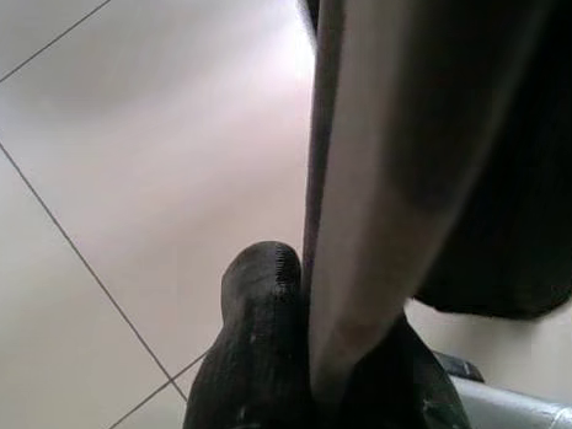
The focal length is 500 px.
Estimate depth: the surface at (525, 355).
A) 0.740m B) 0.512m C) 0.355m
A
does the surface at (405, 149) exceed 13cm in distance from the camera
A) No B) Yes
A
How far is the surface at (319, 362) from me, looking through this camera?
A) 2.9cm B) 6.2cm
B
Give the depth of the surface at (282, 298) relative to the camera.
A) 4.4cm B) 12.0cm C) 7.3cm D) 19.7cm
C
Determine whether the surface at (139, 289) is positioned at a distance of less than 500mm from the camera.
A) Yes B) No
B
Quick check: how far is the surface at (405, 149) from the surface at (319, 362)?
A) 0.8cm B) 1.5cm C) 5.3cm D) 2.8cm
D
